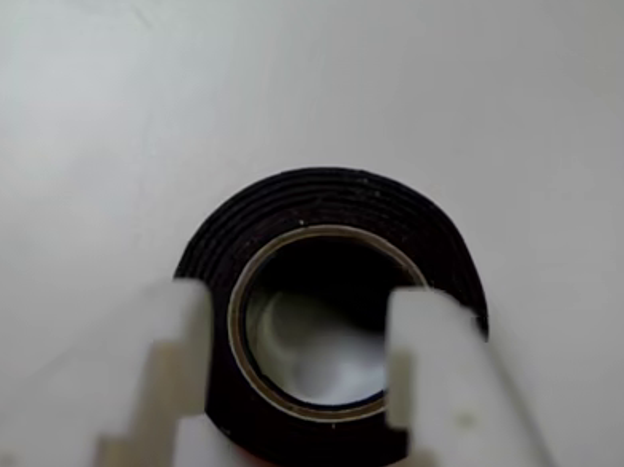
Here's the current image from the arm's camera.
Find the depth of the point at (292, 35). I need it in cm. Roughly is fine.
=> About 15 centimeters.
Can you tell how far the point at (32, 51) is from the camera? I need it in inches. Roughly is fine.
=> About 6 inches from the camera.
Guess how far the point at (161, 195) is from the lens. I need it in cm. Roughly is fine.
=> Approximately 14 centimeters.
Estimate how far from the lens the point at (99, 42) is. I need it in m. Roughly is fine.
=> Close to 0.15 meters.
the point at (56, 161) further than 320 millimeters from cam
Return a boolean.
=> false
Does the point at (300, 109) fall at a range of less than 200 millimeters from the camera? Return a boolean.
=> true
